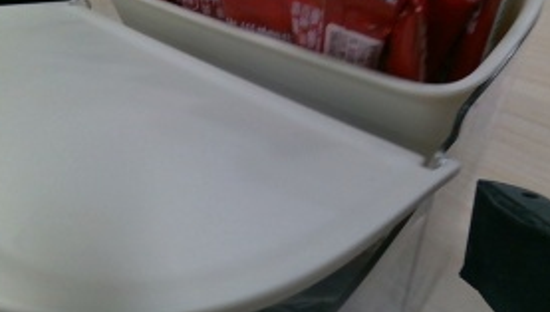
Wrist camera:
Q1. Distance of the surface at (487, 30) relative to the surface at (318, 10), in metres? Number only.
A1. 0.041

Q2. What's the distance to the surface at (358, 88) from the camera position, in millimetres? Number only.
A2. 105

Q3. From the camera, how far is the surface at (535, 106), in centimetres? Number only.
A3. 26.9

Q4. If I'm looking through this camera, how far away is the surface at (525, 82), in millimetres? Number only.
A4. 284

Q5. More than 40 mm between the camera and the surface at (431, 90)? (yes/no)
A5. yes

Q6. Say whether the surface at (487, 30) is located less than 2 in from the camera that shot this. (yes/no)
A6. no

